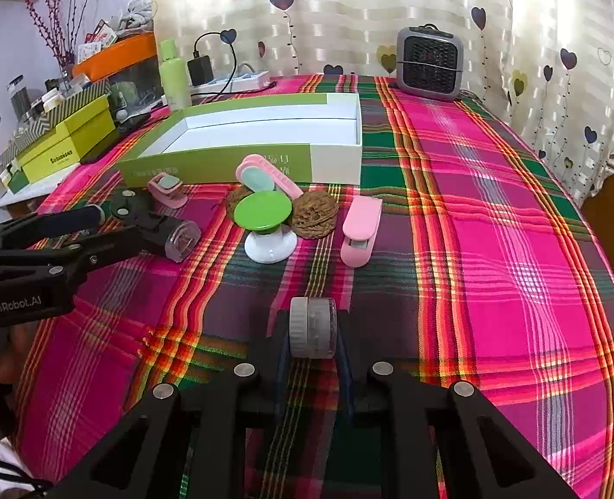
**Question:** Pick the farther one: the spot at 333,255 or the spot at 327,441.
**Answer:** The spot at 333,255

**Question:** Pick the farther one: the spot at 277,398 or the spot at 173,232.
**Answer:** The spot at 173,232

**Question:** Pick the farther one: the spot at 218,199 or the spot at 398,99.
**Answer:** The spot at 398,99

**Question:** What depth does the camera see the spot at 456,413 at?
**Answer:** 5.4 cm

